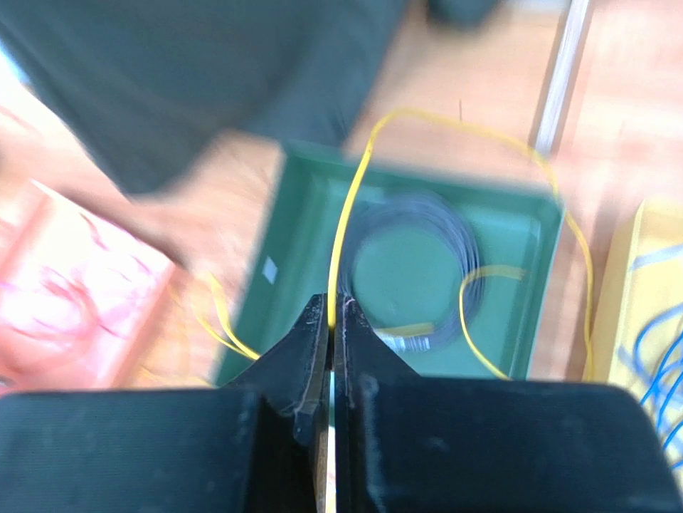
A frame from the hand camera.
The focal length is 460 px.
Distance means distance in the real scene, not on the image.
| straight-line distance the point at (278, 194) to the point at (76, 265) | 24.5cm |
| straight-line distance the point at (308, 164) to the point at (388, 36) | 11.2cm |
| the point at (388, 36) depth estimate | 34.3cm |
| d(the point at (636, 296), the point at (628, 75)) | 17.4cm |
